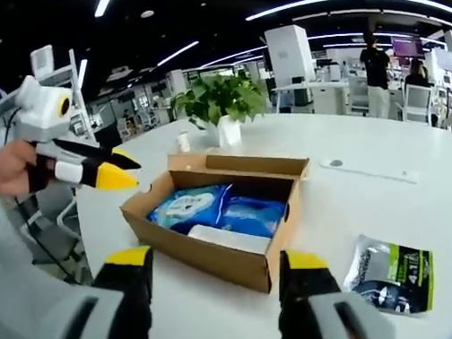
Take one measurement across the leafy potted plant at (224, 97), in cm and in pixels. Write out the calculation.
Physical span ≈ 29.3 cm
Endpoints: (198, 128), (245, 74)
Span in the image = √((245 - 198)² + (128 - 74)²) = 72 px
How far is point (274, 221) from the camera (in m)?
0.25
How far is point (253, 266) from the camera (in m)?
0.18
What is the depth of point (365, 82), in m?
2.01
